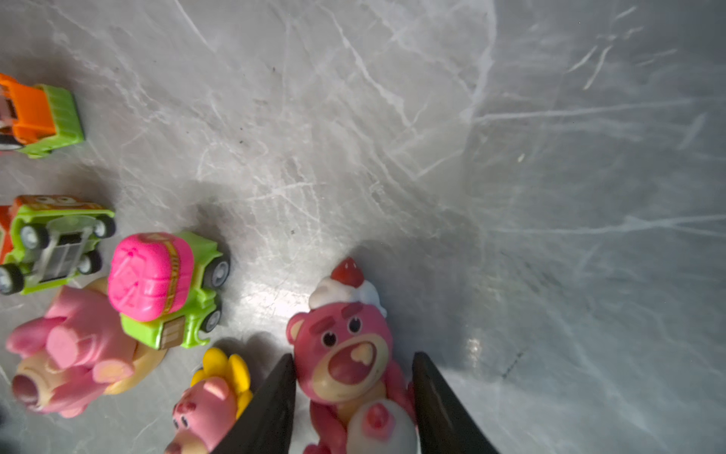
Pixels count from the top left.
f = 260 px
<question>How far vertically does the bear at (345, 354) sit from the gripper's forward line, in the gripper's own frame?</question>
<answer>Up 1.4 centimeters.</answer>
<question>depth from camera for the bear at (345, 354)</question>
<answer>8.2 centimeters.</answer>
